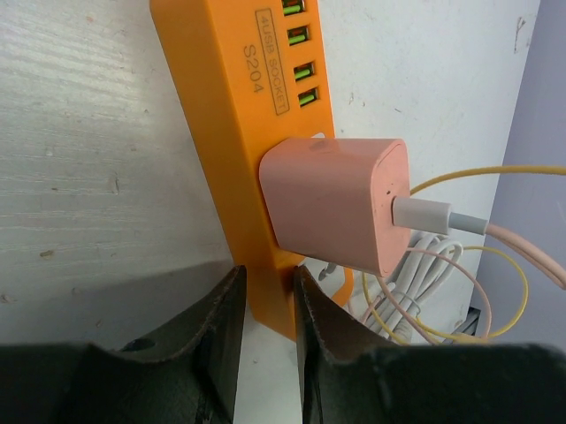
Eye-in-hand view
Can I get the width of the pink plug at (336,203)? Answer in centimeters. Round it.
4cm.
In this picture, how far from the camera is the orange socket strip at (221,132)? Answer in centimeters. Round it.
12cm.
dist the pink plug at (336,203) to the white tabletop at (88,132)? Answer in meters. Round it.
0.08m.
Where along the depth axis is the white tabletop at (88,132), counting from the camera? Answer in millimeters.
106mm.
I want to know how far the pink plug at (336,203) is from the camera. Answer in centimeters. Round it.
10cm.
